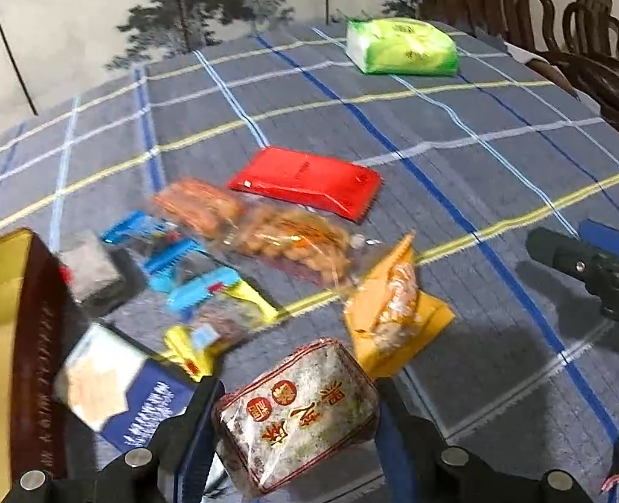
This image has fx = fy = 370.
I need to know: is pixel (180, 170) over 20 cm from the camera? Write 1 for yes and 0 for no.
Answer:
1
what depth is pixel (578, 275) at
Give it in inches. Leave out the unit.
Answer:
6.0
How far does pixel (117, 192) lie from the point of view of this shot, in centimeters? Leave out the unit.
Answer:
30.2
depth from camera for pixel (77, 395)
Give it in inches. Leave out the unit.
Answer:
6.7
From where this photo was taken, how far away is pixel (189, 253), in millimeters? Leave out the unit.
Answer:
222
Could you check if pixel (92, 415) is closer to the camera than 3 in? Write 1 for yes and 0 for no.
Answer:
0
